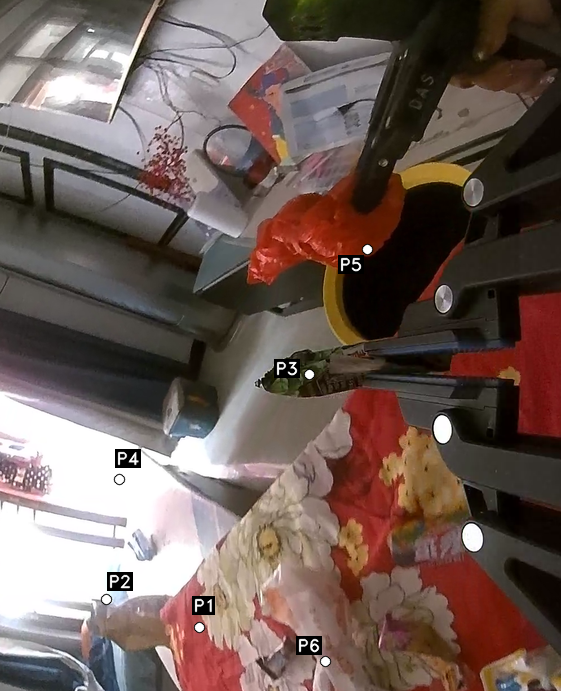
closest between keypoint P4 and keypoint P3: Keypoint P3.
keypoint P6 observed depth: 0.175 m.
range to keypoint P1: 0.379 m.
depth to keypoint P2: 1.414 m.
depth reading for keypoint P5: 0.211 m.
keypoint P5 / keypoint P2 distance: 2.217 m.
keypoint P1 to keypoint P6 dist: 0.315 m.
